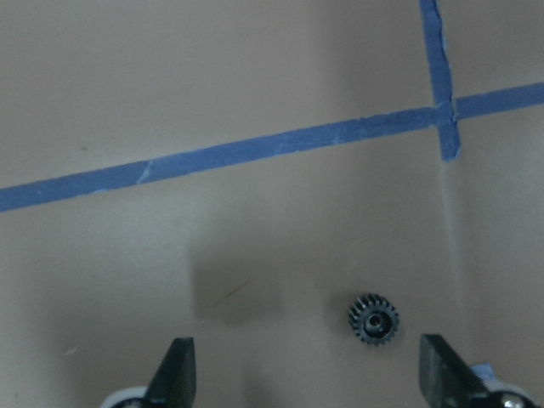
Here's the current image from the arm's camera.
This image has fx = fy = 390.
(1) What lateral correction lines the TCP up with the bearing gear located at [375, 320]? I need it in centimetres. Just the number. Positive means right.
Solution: +3.5
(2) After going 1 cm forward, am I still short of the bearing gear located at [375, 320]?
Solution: Yes
